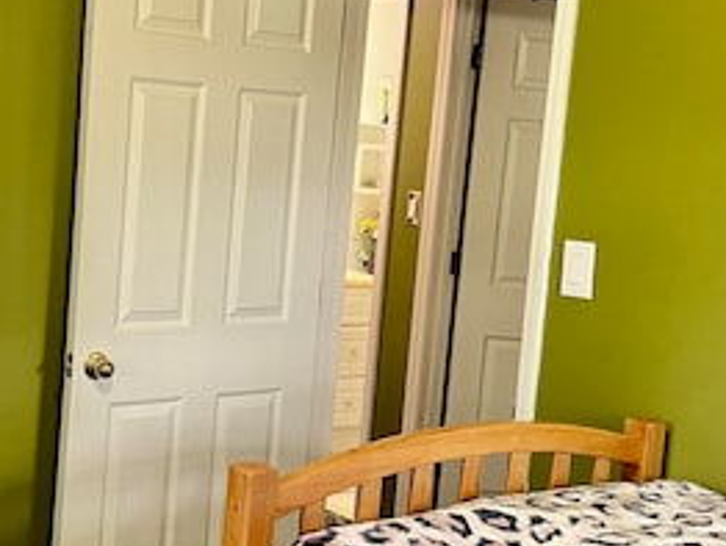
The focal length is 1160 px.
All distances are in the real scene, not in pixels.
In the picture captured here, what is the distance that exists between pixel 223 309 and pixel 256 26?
0.68 meters

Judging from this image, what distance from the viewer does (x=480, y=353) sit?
4096 millimetres

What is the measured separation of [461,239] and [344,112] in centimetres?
120

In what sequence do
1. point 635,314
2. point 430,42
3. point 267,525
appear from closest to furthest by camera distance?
point 267,525
point 635,314
point 430,42

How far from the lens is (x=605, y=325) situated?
7.92ft

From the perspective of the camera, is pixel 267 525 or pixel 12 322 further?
pixel 12 322

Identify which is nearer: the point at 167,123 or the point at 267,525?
the point at 267,525

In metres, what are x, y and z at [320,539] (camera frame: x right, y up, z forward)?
(-0.07, -0.40, 1.74)

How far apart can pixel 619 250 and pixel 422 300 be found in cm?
169

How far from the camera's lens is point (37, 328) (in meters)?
2.66

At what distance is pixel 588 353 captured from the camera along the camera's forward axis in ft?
8.02

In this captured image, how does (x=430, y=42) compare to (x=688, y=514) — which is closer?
(x=688, y=514)

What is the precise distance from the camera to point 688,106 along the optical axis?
229cm

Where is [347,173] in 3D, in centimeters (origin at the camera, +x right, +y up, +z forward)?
(-4, 26, 300)

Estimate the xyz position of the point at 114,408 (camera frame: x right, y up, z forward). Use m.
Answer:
(-0.57, -0.31, 2.64)

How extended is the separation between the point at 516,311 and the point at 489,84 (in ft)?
2.60

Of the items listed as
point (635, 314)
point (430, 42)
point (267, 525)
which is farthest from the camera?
point (430, 42)

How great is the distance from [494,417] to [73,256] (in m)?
1.91

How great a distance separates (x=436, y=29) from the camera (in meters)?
4.03

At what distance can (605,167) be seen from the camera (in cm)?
242

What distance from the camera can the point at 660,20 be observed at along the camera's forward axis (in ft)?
7.64

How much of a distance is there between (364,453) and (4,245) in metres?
1.14

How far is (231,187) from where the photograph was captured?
276cm
